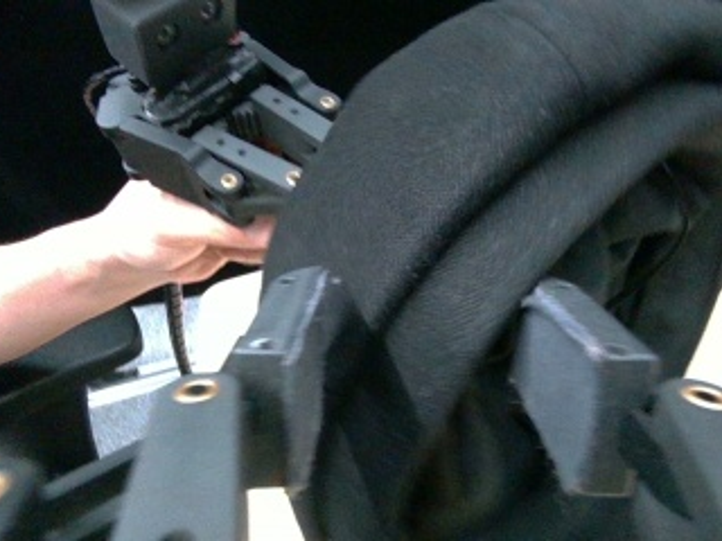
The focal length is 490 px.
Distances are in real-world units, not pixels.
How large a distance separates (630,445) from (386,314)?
43mm

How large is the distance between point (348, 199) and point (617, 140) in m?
0.06

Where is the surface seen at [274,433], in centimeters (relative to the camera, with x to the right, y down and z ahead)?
(-1.2, 2.4, 7.1)

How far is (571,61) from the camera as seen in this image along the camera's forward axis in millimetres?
109

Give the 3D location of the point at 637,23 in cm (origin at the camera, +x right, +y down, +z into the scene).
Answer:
(6.7, -6.0, 11.6)

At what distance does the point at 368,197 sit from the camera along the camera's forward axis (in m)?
0.12

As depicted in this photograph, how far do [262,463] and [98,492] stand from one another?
21 millimetres

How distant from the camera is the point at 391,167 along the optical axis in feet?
0.38

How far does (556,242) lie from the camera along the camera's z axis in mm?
89

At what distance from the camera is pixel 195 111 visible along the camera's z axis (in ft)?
0.65

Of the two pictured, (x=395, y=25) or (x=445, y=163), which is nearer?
(x=445, y=163)

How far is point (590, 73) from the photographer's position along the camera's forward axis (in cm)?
11.0

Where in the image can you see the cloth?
(526, 145)

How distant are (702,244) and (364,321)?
5.33 inches

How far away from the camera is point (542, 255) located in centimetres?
8.8

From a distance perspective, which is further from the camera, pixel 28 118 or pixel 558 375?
pixel 28 118

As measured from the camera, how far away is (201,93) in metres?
0.20

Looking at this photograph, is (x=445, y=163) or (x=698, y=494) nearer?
(x=698, y=494)
